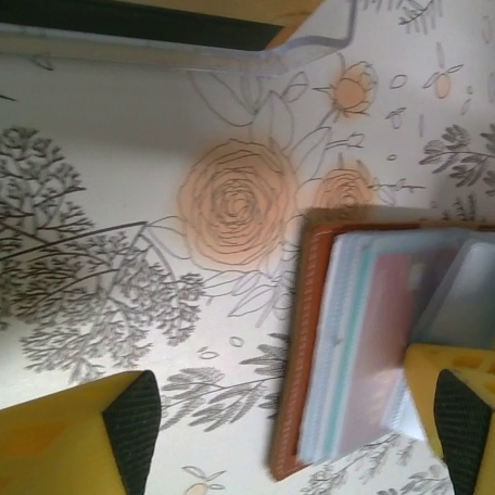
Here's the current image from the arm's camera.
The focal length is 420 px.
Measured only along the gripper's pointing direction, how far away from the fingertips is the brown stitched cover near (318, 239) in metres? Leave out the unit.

0.059

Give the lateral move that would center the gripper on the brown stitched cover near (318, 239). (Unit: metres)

0.008 to the right

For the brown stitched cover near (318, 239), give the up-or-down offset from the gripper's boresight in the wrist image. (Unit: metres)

0.008 up

